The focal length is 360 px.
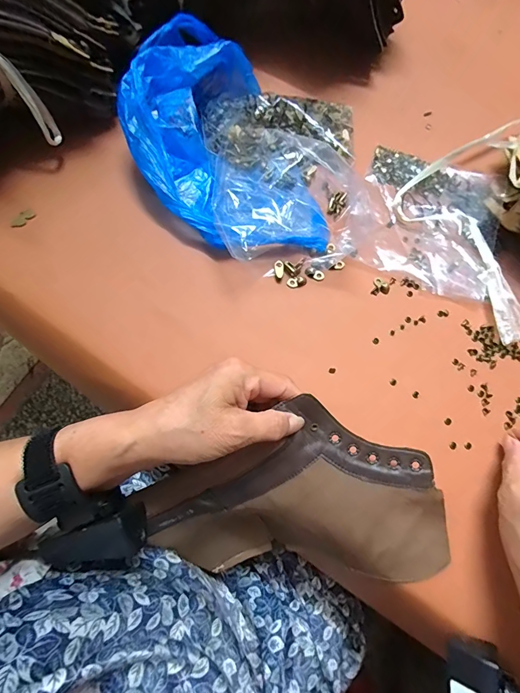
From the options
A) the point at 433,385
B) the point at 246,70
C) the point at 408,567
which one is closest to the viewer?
the point at 408,567

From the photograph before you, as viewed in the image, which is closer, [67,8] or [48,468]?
[48,468]

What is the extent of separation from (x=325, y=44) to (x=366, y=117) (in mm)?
238

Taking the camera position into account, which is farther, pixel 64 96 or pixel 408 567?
pixel 64 96

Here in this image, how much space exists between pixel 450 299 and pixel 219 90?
347 mm

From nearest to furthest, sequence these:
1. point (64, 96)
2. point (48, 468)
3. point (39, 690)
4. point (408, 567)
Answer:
1. point (39, 690)
2. point (48, 468)
3. point (408, 567)
4. point (64, 96)

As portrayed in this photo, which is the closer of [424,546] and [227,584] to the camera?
[424,546]

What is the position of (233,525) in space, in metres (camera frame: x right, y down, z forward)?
(-0.024, 0.160, 0.319)

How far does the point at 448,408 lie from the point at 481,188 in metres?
0.244

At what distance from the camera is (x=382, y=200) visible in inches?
14.76

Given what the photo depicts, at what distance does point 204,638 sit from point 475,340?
33.9 cm

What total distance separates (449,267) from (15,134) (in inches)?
19.20

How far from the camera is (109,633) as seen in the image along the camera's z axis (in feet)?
0.739

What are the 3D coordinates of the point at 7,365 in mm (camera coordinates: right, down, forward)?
(-792, 60, 1116)

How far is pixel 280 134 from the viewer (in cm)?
38.3

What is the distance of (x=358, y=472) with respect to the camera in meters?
0.267

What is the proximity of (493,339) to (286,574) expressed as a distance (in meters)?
0.317

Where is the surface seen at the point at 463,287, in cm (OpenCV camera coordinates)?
(19.4, -5.6, 33.9)

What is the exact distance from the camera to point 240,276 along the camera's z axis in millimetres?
337

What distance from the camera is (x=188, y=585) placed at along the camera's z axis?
0.956 feet

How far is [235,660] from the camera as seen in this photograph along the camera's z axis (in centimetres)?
28.5

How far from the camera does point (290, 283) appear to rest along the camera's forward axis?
0.337 m

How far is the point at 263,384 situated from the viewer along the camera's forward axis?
0.243 metres
